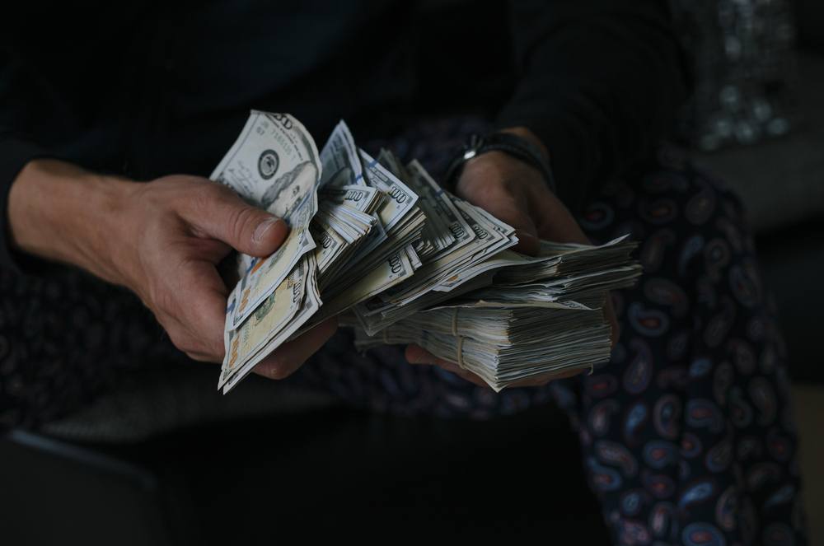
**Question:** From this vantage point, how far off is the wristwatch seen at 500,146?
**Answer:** 0.75m

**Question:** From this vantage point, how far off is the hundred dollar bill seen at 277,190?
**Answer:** 0.70m

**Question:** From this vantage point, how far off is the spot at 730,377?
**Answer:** 0.82m

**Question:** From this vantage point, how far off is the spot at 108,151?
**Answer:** 0.89m

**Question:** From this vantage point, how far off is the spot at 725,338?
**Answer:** 0.82m

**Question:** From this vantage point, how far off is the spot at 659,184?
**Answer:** 0.84m

